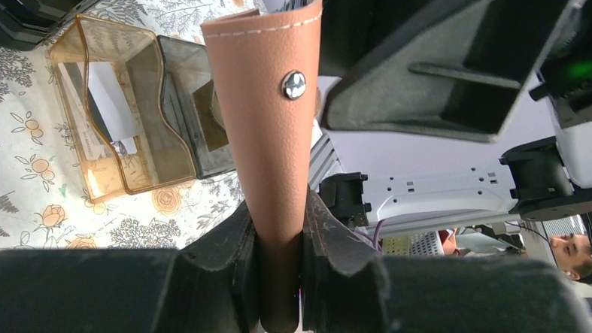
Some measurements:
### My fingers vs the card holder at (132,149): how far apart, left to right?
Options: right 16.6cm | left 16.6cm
left 16.6cm

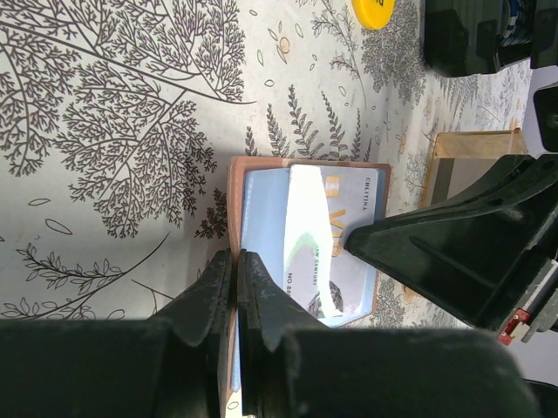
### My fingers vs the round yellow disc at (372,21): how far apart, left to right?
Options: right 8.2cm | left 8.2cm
right 8.2cm

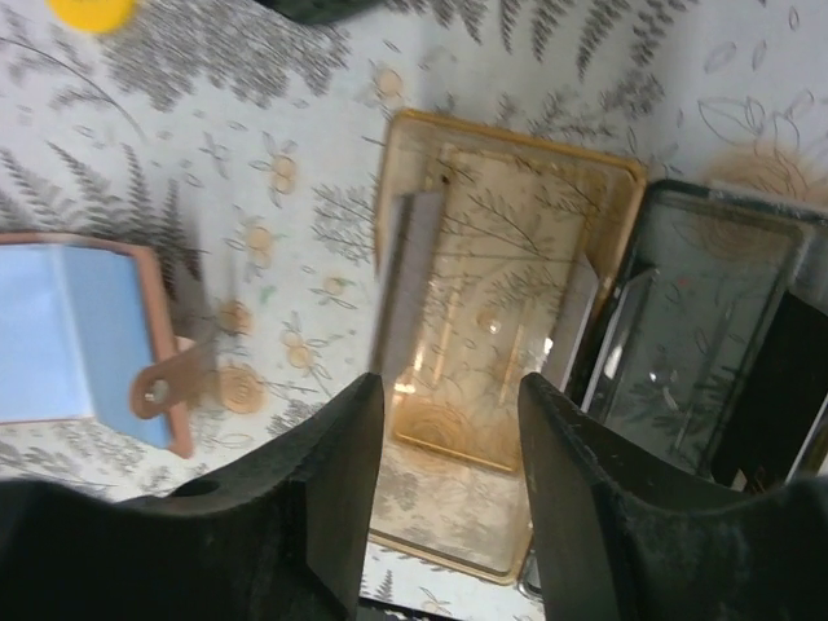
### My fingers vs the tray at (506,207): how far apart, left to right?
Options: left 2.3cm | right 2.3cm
right 2.3cm

